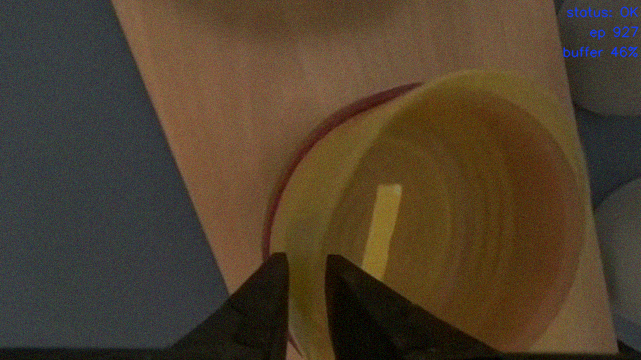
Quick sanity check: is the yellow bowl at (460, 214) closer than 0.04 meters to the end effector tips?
No.
